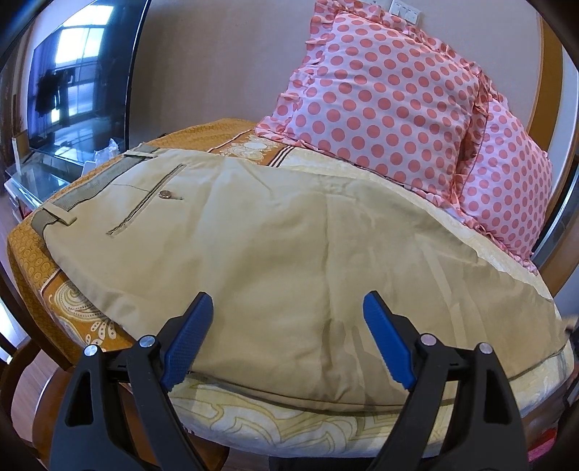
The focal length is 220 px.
Please report the distance between the lens and point (x=123, y=269). [cm] 10.5 cm
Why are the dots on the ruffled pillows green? They aren't green, the dots are a pinkish red.
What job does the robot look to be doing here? Handling or folding clothing
Point (x=385, y=92): how much farther than point (x=166, y=147) (cm)? 7.8 cm
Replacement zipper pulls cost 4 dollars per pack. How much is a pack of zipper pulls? A pack of zipper pulls costs 4 dollars.
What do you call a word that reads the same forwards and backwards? It's called a palindrome.
Work out which of the yellow bedspread @ (x=289, y=427) and point (x=476, y=245) is closer to the camera. The yellow bedspread @ (x=289, y=427)
the depth at point (x=263, y=255) (cm)? 15.6 cm
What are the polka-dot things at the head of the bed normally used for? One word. Sleeping
